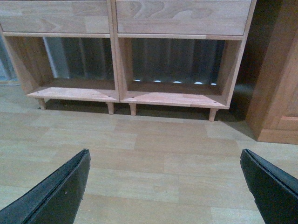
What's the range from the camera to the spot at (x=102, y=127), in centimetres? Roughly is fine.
~101 centimetres

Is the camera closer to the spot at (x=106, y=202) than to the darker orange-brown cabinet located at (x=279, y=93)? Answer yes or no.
yes

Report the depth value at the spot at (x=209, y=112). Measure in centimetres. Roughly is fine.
~116 centimetres

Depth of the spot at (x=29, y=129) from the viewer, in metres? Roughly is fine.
~1.00 metres

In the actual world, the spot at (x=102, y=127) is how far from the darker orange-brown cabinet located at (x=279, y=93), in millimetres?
~863 millimetres

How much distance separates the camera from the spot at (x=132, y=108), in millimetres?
~1110 millimetres

